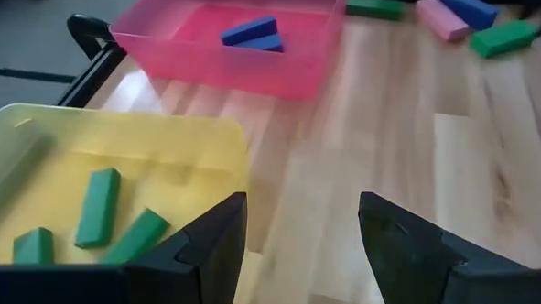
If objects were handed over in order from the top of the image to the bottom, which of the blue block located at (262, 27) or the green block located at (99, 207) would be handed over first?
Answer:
the blue block
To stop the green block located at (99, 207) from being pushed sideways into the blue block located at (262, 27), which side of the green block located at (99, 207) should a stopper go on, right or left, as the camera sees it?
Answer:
right
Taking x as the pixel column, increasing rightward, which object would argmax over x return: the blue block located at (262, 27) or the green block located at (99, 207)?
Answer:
the blue block
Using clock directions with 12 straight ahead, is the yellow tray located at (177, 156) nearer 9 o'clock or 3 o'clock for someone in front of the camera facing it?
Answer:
3 o'clock
